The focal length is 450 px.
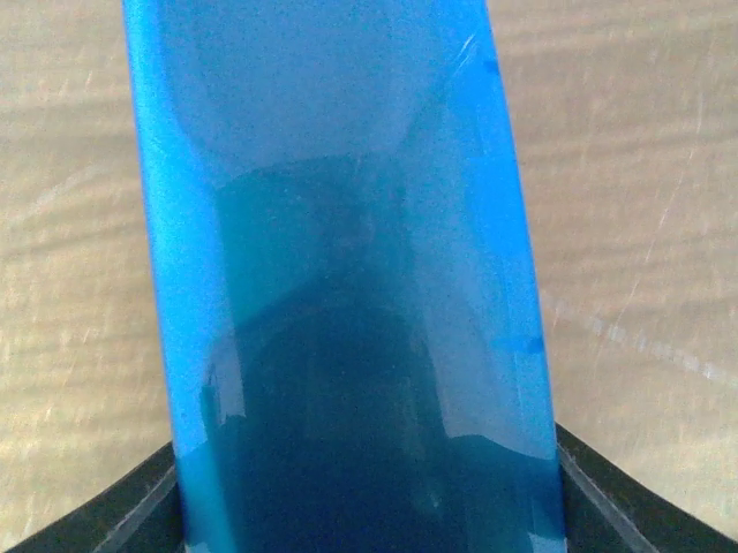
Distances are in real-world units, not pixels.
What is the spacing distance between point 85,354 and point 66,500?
0.031m

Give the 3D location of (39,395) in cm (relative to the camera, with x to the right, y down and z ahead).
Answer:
(-7.3, 2.6, 9.8)

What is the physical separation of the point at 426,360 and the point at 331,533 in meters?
0.030

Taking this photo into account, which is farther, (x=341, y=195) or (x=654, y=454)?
(x=654, y=454)

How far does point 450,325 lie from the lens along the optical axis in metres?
0.069

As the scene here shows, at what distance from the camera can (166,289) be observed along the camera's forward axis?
0.068 metres

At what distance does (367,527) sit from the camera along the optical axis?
68mm

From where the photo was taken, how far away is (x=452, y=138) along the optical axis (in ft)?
0.233

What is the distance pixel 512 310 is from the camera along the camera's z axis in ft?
0.232

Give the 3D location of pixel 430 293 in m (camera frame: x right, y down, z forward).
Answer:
(0.009, 0.002, 0.069)

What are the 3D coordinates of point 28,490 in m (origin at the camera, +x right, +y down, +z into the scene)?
(-0.074, 0.046, 0.096)

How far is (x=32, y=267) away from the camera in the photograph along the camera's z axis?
10.0 cm

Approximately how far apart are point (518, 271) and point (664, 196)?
0.058 metres

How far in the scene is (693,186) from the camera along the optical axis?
0.341ft

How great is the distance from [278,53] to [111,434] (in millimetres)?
85

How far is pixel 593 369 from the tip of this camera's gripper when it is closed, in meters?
0.051

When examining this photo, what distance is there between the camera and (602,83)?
106 millimetres

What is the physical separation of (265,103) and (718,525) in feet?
0.413

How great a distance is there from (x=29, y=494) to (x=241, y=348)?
0.233ft

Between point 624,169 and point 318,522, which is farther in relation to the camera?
point 624,169

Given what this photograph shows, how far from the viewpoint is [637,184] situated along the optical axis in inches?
4.08

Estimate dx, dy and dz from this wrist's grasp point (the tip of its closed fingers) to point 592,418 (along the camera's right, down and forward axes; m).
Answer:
(0.048, -0.002, 0.003)

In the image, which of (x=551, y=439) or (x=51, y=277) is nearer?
(x=551, y=439)

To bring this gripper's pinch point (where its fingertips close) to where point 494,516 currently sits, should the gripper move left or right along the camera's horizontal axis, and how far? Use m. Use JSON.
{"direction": "right", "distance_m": 0.018}
